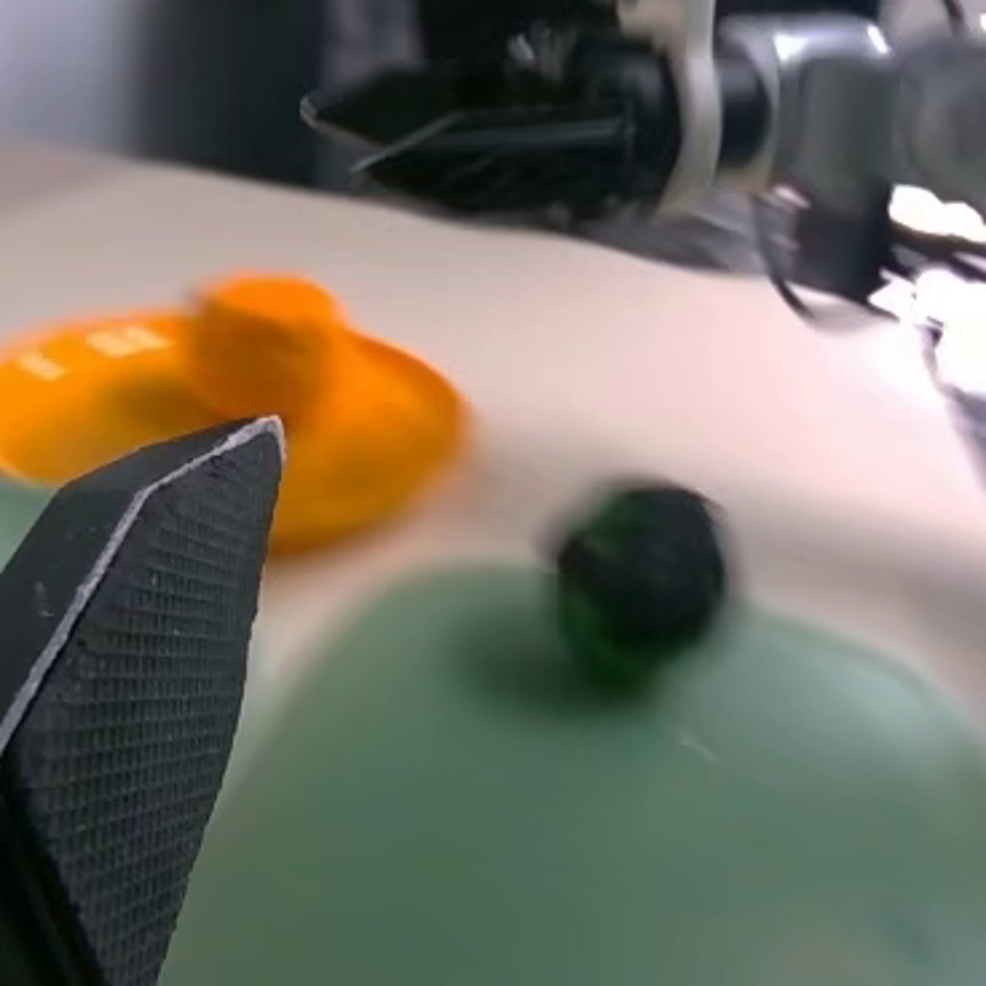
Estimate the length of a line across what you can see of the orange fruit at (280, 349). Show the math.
True span ≈ 6.1 cm
Edge pixels: (190, 338), (339, 357)
Span in the image = √((339 − 190)² + (357 − 338)²) = 150 px
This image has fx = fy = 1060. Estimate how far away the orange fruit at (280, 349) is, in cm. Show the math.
Distance from the camera = focal length × true span ÷ span in the image = 1060 × 6.1 ÷ 150 = 43.1 cm
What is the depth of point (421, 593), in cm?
35.3
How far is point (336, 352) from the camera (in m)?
0.459
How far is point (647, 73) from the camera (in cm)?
35.1
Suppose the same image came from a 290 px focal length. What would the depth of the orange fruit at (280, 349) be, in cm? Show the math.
Distance from the camera = focal length × true span ÷ span in the image = 290 × 6.1 ÷ 150 = 11.8 cm
